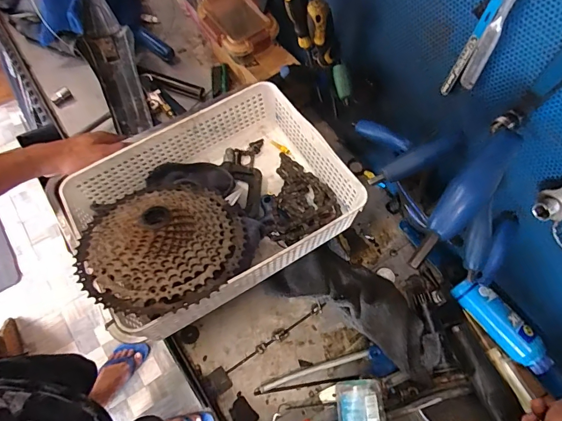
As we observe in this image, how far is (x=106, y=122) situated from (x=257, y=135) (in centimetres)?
29.6

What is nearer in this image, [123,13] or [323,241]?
[323,241]

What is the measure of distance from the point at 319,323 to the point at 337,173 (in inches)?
9.11

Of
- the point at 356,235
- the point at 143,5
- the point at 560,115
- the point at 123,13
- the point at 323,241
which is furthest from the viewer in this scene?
the point at 143,5

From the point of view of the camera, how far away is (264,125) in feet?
2.08

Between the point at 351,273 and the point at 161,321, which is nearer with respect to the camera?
the point at 161,321

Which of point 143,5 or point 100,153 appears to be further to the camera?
point 143,5

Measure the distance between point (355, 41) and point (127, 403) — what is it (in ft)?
4.14

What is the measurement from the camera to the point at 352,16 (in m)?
0.54

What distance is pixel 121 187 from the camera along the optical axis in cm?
56.7

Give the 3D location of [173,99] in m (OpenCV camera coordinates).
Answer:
(-0.211, -0.219, 0.772)

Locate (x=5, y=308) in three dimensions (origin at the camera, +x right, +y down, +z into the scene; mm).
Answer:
(-944, 334, 1341)

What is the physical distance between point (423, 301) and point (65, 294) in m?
1.28

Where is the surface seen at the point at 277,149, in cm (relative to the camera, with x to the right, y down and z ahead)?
(-0.5, -9.4, 60.7)

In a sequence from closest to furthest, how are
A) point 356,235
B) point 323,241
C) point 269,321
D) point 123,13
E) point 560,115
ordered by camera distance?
point 560,115 < point 323,241 < point 269,321 < point 356,235 < point 123,13

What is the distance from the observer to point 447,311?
1.974 ft

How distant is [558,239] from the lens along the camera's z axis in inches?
17.05

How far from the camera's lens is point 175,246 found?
434mm

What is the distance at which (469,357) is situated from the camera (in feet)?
1.79

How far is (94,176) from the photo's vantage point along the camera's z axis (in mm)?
533

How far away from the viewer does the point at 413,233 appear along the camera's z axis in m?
0.65

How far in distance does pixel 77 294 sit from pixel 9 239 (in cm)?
34.0

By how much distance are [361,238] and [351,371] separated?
208 mm
